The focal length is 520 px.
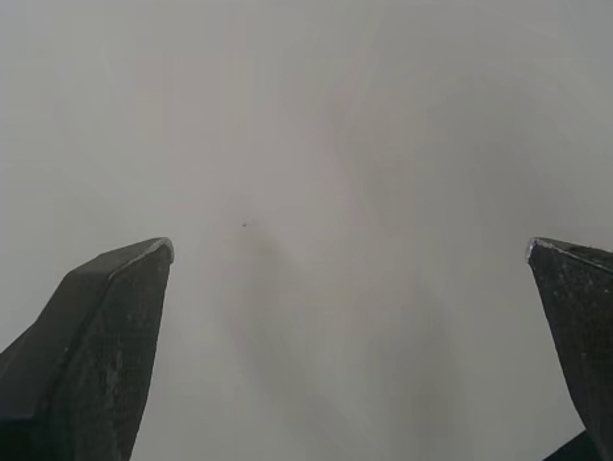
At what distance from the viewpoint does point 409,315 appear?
141 millimetres

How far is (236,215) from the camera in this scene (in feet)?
0.482

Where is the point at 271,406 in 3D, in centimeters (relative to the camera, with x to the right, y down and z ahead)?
(-0.9, 4.6, 13.9)

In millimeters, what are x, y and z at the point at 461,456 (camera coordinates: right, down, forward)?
(40, 59, 136)

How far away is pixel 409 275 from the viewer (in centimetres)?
14.2

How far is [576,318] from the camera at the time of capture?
0.085m

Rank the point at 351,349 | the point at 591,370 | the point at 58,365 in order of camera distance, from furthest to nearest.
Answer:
1. the point at 351,349
2. the point at 591,370
3. the point at 58,365

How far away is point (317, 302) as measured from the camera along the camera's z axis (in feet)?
0.469

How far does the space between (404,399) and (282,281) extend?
0.148ft

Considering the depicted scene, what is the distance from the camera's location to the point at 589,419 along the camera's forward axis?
0.081 metres

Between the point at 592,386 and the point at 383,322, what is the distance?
6.5 centimetres

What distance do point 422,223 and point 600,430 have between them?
74mm

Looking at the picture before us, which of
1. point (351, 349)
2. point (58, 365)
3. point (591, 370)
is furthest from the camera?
point (351, 349)

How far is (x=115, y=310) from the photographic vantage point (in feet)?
0.239

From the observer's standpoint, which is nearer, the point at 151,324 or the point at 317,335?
the point at 151,324

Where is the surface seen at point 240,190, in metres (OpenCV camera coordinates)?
(-0.019, -0.012, 0.148)

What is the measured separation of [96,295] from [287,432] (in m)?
0.085

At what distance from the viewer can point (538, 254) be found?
9.7 centimetres

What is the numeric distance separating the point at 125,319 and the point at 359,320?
0.078m

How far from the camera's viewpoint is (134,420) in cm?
8.0

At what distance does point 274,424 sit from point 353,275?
0.044m

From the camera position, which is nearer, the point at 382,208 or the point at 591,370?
the point at 591,370

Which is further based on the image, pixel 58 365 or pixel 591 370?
pixel 591 370
